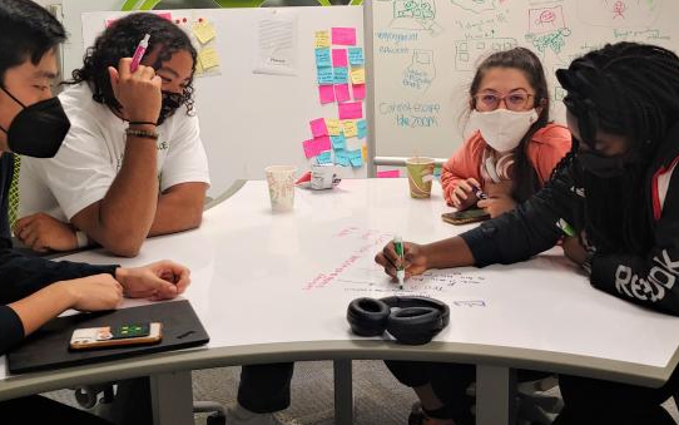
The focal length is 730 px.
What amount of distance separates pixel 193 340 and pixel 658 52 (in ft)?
3.23

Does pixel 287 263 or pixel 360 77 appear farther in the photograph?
pixel 360 77

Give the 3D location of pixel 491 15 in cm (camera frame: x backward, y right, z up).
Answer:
(-282, 59, 76)

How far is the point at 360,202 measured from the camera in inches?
82.0

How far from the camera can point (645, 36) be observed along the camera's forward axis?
261 cm

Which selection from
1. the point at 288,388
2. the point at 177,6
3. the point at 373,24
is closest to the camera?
the point at 288,388

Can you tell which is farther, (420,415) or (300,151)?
(300,151)

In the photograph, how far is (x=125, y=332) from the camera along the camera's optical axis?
4.00 ft

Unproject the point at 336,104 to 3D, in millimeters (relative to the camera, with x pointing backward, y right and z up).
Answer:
(-3700, -16, 546)

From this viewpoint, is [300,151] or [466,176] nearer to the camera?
[466,176]

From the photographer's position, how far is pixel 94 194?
5.67 ft

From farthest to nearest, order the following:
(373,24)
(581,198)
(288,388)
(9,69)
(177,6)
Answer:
1. (177,6)
2. (373,24)
3. (288,388)
4. (581,198)
5. (9,69)

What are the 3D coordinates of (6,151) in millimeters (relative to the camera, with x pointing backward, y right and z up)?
(-1340, -613, 113)

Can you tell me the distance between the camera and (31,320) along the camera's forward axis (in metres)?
1.21

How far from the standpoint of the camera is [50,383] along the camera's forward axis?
3.65 ft

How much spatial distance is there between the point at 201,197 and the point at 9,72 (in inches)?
29.4

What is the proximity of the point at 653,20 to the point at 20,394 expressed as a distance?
237 centimetres

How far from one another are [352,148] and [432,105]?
850 millimetres

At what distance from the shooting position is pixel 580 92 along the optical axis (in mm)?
1360

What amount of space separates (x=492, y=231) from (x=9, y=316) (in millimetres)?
976

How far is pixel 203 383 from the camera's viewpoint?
103 inches

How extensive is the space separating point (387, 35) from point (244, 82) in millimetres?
903

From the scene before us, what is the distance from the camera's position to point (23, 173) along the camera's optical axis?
71.7 inches
